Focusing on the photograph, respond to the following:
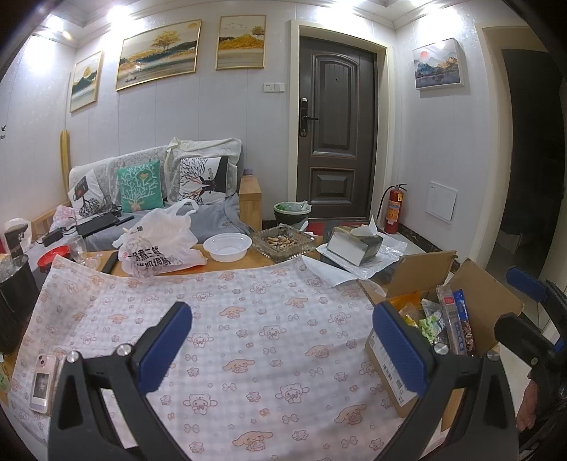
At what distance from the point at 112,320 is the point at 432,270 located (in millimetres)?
623

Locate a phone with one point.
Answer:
[43, 383]

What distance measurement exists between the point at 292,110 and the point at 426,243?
1668 mm

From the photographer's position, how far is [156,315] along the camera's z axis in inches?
15.20

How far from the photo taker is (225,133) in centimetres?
159.5

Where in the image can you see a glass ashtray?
(284, 243)

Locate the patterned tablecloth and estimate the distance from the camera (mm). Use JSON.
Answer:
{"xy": [248, 319], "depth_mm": 403}

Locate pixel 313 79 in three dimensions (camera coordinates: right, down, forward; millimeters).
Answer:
(296, -1563, 1681)

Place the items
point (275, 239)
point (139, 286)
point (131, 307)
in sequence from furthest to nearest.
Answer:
point (275, 239) → point (139, 286) → point (131, 307)

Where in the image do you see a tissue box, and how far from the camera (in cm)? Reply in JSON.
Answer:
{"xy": [354, 245], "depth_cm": 50.1}

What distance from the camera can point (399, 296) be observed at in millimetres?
287

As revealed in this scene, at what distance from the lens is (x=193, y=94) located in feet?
4.572

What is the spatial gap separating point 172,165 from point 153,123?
0.473 meters

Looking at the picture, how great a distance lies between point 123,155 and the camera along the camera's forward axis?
1.375 meters

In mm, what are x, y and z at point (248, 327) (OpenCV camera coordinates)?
(-65, 164, 385)

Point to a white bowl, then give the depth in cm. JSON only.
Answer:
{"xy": [227, 246], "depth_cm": 63.7}

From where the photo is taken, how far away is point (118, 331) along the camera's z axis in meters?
0.323

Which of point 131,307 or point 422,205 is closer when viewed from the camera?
point 131,307

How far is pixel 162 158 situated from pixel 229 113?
0.655 m

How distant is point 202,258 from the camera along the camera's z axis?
0.557 metres

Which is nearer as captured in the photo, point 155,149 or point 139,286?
point 139,286

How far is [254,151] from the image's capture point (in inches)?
67.09

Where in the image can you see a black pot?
(14, 294)
